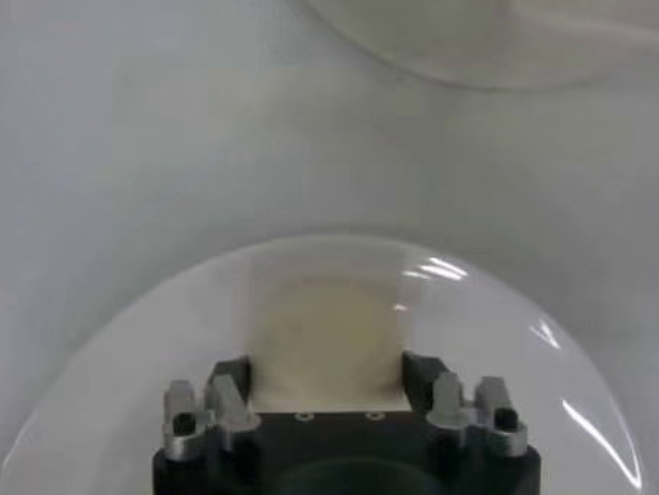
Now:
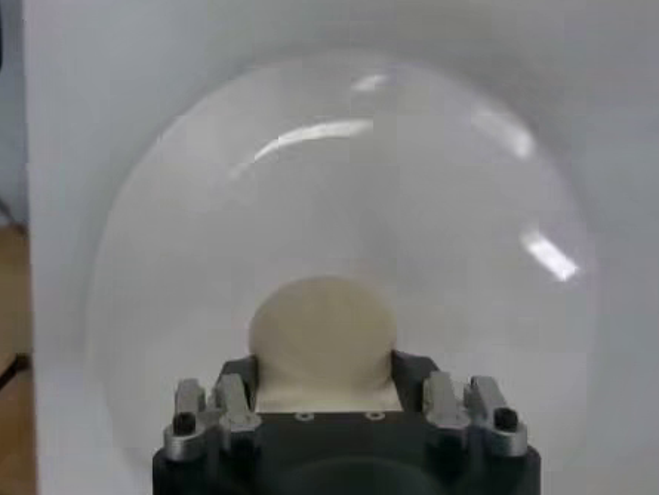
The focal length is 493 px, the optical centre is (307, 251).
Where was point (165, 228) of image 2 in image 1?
[101, 432]
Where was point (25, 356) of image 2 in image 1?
hidden
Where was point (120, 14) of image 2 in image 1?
[78, 154]
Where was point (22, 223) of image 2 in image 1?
hidden
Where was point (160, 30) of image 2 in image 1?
[125, 175]
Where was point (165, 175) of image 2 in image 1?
[106, 366]
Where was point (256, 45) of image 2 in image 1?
[241, 198]
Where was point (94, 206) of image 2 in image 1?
[18, 390]
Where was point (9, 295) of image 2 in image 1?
out of view
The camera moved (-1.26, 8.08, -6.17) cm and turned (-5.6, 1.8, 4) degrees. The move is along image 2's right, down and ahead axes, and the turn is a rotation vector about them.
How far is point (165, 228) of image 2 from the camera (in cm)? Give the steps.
In image 1: (101, 432)
Lens distortion: small
Corrected for the turn = (101, 432) rotated by (5.6, -1.8, -4) degrees = (101, 395)
Shift in y = 395 - 228 = 167 px
Pixels from centre = 395 - 251 = 144 px
Depth = (focal length · move down - pixels from centre · move ahead) / shift = (493 · 8.08 - 144 · (-6.17)) / 167 = (3983.44 - (-888.48)) / 167 = 4871.92 / 167 = 29.2 cm
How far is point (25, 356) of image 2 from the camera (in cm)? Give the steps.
In image 1: hidden, so can't triangulate
Estimated depth ≈ 103.8 cm
